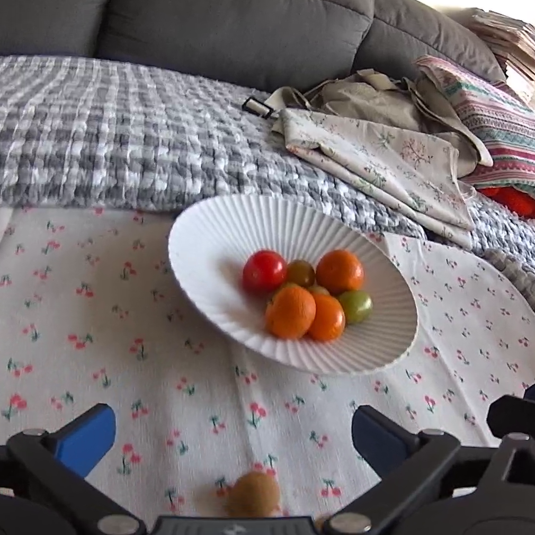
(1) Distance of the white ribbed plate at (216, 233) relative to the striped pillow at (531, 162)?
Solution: 65.7 cm.
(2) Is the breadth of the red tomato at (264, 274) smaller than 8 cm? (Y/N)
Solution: Y.
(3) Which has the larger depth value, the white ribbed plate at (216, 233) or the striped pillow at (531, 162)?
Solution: The striped pillow.
